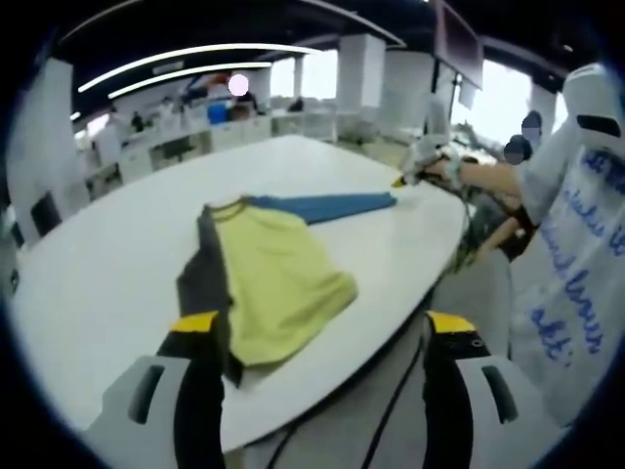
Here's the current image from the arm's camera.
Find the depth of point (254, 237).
450 millimetres

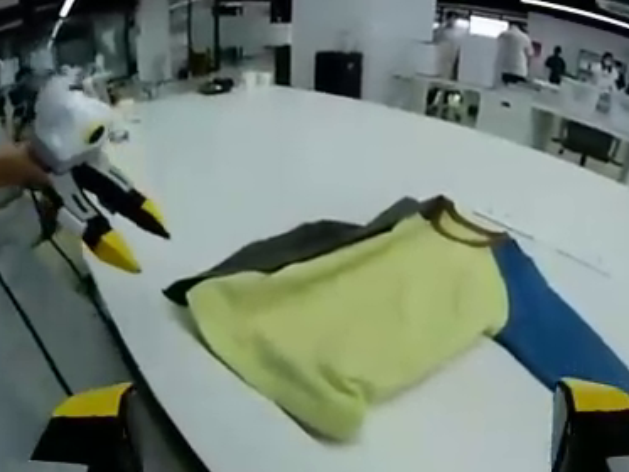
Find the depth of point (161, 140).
984 millimetres

